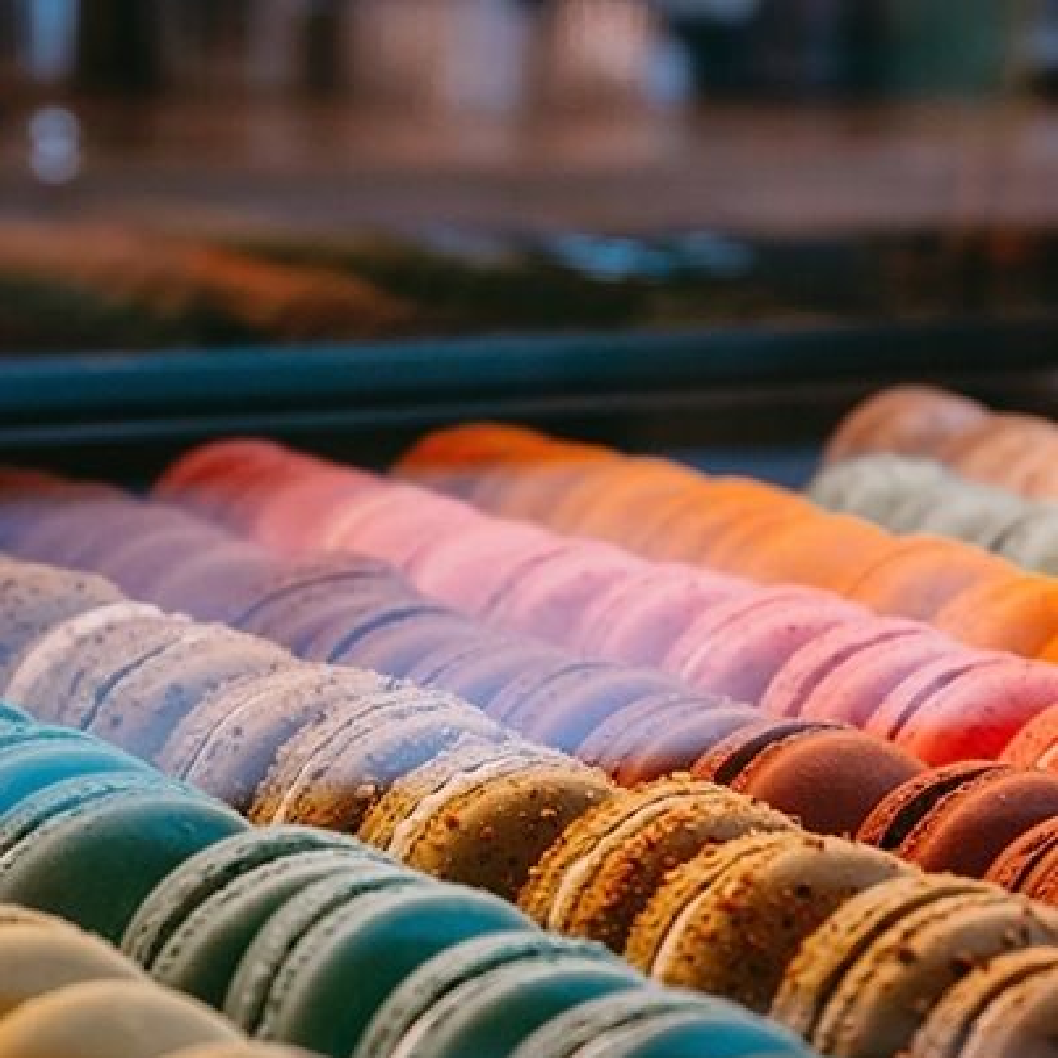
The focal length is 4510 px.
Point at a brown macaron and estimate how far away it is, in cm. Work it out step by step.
Pixel: (749, 909)
Endpoints: (636, 964), (878, 849)
Apparent size = sqrt((878 - 636)**2 + (964 - 849)**2) = 268 px
Physical size ~ 3.7 cm
Depth = focal length * physical size / apparent size = 4510 * 3.7 / 268 = 62.3 cm
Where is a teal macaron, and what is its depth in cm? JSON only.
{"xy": [95, 846], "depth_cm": 62.8}
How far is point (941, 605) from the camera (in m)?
0.790
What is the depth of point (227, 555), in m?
0.830
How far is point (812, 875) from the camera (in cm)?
61.7
